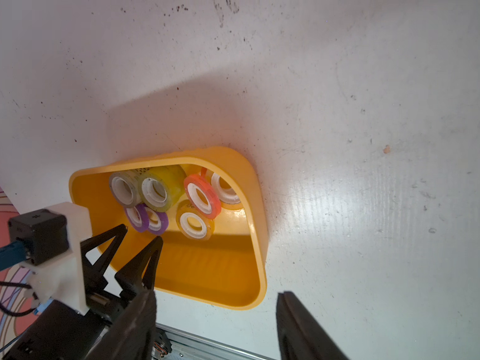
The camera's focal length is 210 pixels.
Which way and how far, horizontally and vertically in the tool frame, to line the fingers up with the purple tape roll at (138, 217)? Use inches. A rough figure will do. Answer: 5 inches left, 3 inches down
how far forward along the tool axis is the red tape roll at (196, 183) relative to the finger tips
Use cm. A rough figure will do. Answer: 14 centimetres
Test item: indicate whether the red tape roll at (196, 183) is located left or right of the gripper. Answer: left
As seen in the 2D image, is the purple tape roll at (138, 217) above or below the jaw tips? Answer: above
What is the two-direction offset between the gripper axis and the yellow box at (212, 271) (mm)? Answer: 14 millimetres left, 125 millimetres down
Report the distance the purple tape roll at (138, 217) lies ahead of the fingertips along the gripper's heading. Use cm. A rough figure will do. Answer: 18 centimetres
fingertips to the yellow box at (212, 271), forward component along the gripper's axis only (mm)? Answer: 132 millimetres
